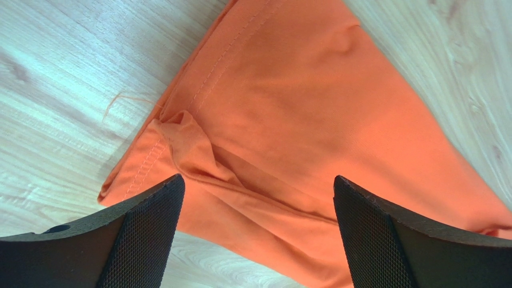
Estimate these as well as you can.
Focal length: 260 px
Is the orange cloth @ (289, 110) beyond where the jaws end up after a 2 cm advance along their pointing direction? Yes or no?
=> Yes.
How far left/right must the TCP travel to sit in line with the orange cloth @ (289, 110)? Answer in cm.
=> 2 cm right.
